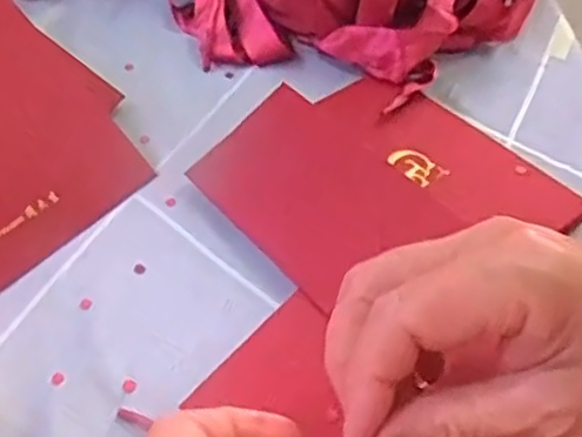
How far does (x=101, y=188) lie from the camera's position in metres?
0.378

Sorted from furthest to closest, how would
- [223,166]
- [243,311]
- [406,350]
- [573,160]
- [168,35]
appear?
[168,35] → [573,160] → [223,166] → [243,311] → [406,350]

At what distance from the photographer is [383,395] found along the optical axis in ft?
0.774

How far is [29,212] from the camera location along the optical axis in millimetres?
358

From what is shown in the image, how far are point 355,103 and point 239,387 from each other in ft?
0.561

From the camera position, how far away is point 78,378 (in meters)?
0.317

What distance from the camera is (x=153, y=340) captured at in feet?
1.088

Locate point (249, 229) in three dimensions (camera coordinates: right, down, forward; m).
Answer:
(-0.019, 0.005, 0.361)

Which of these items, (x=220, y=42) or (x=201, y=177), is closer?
(x=201, y=177)

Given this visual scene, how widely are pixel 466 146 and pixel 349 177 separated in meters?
0.074

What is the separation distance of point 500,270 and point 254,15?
0.279 metres

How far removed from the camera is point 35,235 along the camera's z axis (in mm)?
357

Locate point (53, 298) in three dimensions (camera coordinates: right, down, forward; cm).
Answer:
(-10.7, 3.7, 34.0)

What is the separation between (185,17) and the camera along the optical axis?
19.03 inches

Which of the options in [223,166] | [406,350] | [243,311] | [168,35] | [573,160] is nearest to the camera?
[406,350]

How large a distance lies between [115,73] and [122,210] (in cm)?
11.1

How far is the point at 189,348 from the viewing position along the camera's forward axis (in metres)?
0.328

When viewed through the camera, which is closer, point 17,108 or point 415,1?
point 17,108

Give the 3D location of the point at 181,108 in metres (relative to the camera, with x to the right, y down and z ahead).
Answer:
(-0.062, -0.062, 0.428)

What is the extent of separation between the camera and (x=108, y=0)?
490mm

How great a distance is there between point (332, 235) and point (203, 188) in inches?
2.75

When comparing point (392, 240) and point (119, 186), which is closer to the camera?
point (392, 240)

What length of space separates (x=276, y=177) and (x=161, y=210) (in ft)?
0.201
